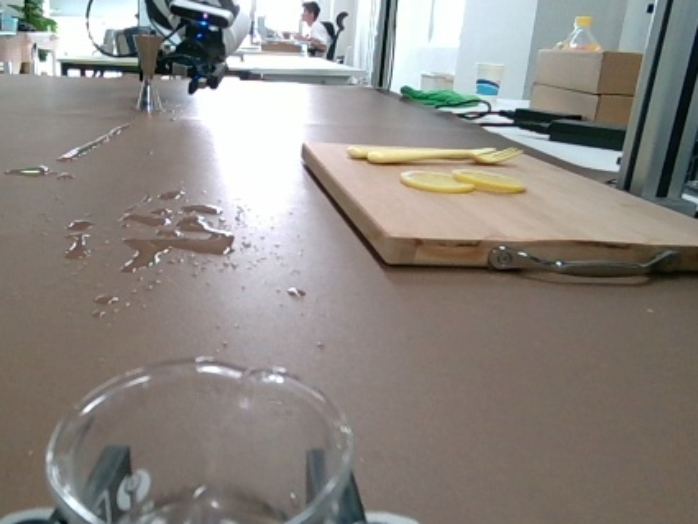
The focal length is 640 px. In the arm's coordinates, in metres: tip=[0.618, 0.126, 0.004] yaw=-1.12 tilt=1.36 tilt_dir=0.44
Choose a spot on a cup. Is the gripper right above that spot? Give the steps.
Cup: at (197, 472)
Where the gripper would land: (223, 480)
Error right in the picture: about -0.006 m
Error up in the picture: about -0.010 m
Picture right, in the arm's axes = (cos(yaw), sin(yaw)) = (cos(-1.12), sin(-1.12)) = (0.436, -0.900)
Picture up, in the arm's axes = (-sin(yaw), cos(yaw)) = (0.900, 0.436)
Move = error right * picture right + error up * picture up = -0.006 * (0.436, -0.900) + (-0.010) * (0.900, 0.436) = (-0.012, 0.001) m
Goal = tip + move = (0.618, 0.126) + (-0.012, 0.001) = (0.606, 0.127) m
Distance to move = sqrt((-0.012)^2 + 0.001^2) = 0.012 m
Lined up (within 0.02 m)? 0.012 < 0.02, so yes
